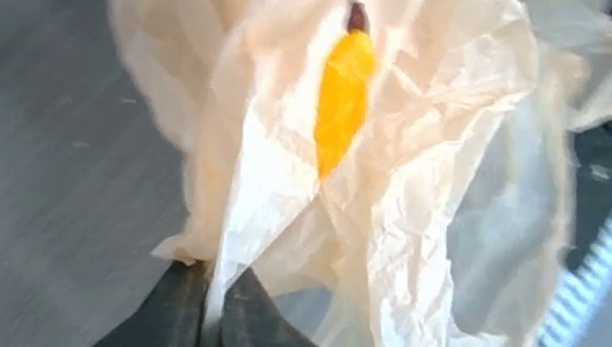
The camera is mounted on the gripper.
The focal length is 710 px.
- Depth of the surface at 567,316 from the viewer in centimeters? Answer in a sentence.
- The surface at 567,316 sits about 47.5 centimetres away.
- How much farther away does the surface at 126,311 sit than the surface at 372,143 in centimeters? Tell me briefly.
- by 17.7 centimetres
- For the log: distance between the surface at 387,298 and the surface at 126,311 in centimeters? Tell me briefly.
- Estimated: 20.0 centimetres.
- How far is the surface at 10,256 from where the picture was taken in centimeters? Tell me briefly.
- Looks like 31.8 centimetres.
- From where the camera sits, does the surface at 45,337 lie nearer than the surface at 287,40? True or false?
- false
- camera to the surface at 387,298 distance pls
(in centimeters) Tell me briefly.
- Roughly 17.7 centimetres from the viewpoint.
